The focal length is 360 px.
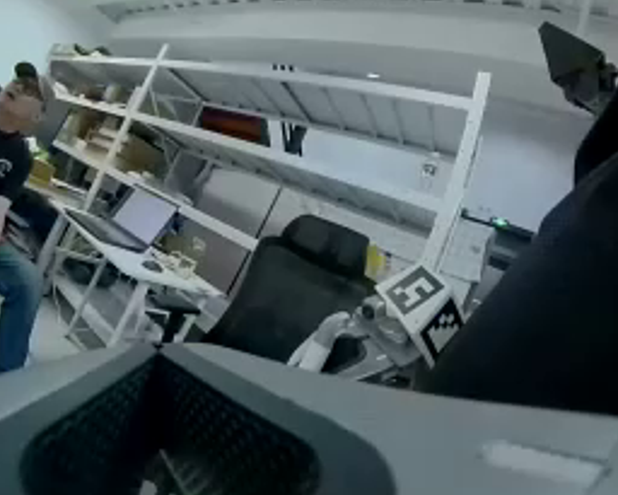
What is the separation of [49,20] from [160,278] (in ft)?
11.53

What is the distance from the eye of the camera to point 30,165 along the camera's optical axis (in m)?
1.08

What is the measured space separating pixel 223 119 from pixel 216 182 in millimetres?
828

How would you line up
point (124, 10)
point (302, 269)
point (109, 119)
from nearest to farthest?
point (302, 269) < point (109, 119) < point (124, 10)

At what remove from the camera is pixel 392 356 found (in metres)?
0.40

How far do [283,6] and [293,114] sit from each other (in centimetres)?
113.6

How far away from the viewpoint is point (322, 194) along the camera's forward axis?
7.290 feet

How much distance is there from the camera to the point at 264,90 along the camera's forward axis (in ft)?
6.90

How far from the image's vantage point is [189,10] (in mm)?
3067

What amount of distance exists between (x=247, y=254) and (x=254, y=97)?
1698 millimetres

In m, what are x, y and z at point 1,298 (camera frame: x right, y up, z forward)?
(-1.704, -0.388, 1.613)

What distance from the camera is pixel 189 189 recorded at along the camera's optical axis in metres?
3.82

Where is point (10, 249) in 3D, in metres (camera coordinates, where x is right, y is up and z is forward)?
(-1.050, -0.055, 1.029)

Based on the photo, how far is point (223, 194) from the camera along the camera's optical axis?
3851 mm

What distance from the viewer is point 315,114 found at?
2.22 metres

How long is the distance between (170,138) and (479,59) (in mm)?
2154

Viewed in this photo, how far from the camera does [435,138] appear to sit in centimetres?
192.8

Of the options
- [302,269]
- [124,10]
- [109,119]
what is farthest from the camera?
[124,10]

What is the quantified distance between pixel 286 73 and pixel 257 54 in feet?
4.46

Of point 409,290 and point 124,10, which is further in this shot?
point 124,10

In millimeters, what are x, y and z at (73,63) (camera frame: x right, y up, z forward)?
(-2186, 1793, 2722)

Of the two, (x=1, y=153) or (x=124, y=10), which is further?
(x=124, y=10)

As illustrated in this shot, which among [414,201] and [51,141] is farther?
[51,141]
